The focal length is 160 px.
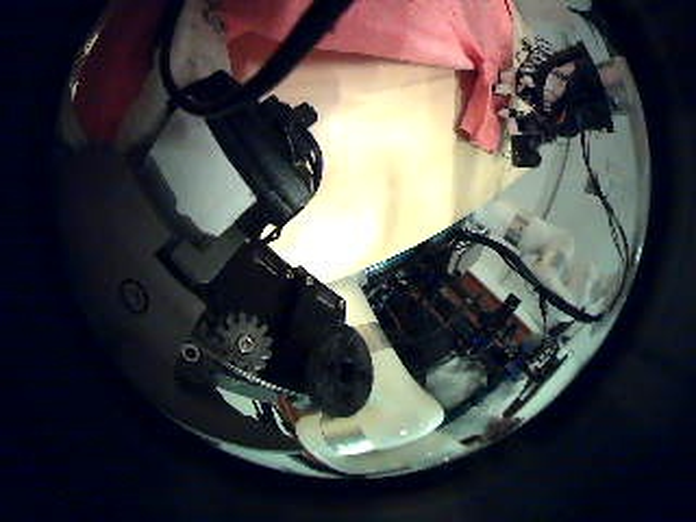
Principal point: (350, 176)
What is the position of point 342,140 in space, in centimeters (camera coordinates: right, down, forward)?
(-0.7, -3.3, 14.9)

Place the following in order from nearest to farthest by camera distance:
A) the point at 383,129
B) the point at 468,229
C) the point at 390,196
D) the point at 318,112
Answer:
the point at 318,112 < the point at 383,129 < the point at 390,196 < the point at 468,229

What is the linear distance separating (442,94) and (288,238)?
245mm

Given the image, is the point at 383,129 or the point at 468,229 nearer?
the point at 383,129

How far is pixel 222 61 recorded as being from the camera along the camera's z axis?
0.09m

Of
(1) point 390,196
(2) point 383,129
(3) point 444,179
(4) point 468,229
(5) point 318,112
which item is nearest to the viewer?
(5) point 318,112

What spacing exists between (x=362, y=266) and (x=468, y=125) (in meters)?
0.26

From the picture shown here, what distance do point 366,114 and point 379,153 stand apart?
4.3 cm

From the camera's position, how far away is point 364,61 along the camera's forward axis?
128mm

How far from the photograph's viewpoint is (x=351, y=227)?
0.636 ft

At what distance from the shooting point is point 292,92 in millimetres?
119

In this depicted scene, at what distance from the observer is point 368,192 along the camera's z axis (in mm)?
183

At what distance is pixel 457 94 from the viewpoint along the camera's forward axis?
0.18 m

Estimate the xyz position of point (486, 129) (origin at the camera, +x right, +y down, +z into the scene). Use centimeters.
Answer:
(22.8, -7.9, 22.0)

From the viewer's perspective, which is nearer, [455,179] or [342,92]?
[342,92]

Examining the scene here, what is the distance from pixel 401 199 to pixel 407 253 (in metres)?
0.23

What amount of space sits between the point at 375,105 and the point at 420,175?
0.361 ft

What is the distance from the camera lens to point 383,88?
0.14 metres

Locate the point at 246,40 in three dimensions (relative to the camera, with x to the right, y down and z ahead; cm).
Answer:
(-7.8, -10.2, 8.5)

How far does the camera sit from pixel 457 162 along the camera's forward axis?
0.741ft

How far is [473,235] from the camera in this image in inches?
14.33

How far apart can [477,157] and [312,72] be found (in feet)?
0.95

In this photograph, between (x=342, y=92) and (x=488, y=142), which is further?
(x=488, y=142)
